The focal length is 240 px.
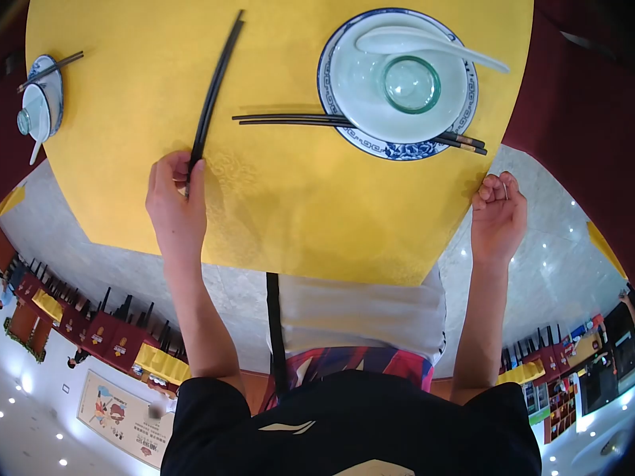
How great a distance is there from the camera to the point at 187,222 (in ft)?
0.816

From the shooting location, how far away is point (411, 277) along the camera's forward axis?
0.422 metres

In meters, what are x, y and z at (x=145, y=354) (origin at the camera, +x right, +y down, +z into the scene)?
(-2.083, 1.425, 2.167)

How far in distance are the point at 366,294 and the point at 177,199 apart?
39.9cm

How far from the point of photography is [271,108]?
0.749ft

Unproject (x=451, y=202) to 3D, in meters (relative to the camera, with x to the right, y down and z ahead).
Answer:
(0.183, -0.049, 0.293)

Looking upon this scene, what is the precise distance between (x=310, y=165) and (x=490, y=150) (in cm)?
23.2

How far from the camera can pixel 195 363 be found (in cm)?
30.1

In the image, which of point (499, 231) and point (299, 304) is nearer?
point (499, 231)

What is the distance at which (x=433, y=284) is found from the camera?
514 mm

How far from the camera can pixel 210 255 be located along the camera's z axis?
415 mm

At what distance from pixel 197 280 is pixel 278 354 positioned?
0.278 m

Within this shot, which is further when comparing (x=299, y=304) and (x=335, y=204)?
(x=299, y=304)

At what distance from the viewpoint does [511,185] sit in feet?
0.726

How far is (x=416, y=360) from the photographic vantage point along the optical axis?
0.426m

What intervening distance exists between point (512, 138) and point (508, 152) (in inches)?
26.20

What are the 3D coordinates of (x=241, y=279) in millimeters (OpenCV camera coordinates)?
(-608, 334, 1862)

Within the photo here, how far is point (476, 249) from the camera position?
28.5 cm

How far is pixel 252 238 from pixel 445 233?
30.1 centimetres

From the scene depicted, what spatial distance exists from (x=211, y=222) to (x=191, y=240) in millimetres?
97
